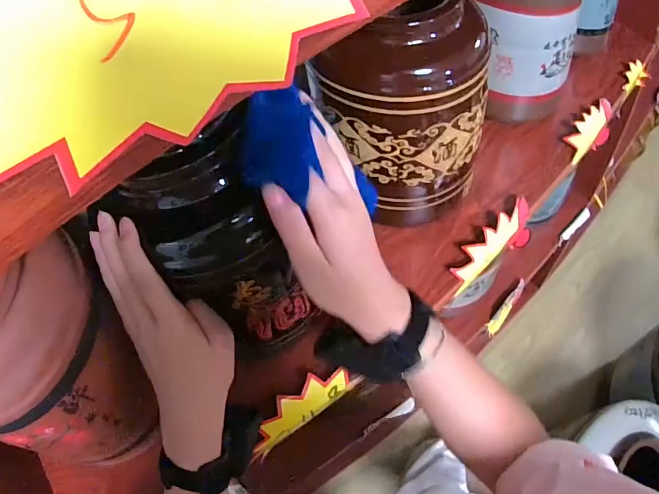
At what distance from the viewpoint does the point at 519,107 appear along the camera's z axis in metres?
0.63

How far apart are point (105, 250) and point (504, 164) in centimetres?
50.8

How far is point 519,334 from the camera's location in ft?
4.89

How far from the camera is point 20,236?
4.63 inches

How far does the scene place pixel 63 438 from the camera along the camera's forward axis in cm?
30.3

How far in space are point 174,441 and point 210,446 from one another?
0.091 feet

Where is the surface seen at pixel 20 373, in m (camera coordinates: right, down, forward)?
(-0.196, 0.088, 0.248)

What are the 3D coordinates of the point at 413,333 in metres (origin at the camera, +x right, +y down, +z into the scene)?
(0.061, 0.061, 0.324)

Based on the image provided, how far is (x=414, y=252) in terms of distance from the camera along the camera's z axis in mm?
548

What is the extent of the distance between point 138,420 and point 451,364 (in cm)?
27.7

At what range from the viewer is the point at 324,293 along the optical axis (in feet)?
0.98

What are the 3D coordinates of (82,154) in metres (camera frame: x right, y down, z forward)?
(-0.066, -0.025, 0.111)

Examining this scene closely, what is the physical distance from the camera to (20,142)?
0.302 feet

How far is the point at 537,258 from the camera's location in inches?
45.78

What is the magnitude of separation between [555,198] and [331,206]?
3.030 ft

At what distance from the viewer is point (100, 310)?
309 millimetres
